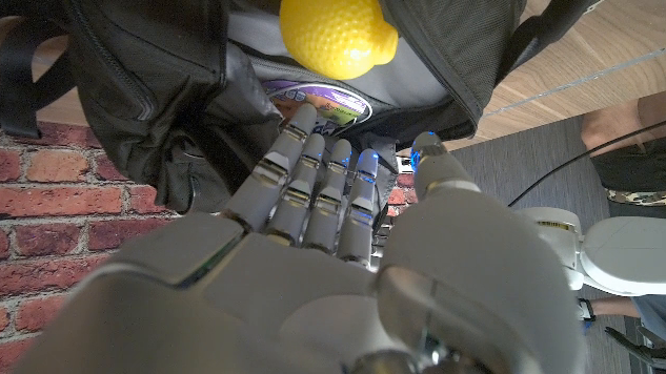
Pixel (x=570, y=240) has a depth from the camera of 27 cm.
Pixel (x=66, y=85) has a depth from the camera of 28 cm.
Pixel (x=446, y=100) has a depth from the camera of 27 cm.
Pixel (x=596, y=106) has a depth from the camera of 51 cm.
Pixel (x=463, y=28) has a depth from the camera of 16 cm.
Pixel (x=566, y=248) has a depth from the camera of 27 cm.
